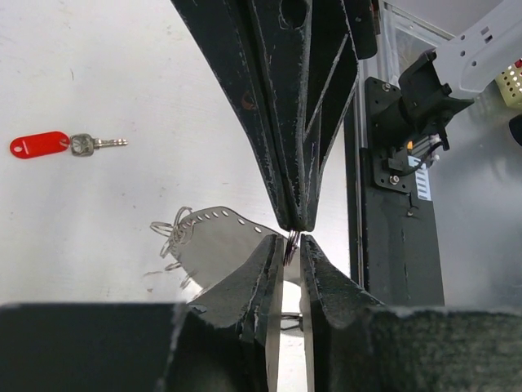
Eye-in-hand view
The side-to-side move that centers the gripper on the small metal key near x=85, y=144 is 21cm to the left.
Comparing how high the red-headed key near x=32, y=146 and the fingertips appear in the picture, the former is higher.
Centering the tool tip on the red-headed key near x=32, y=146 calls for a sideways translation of 25cm to the left.
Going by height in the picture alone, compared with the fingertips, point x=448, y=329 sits lower.
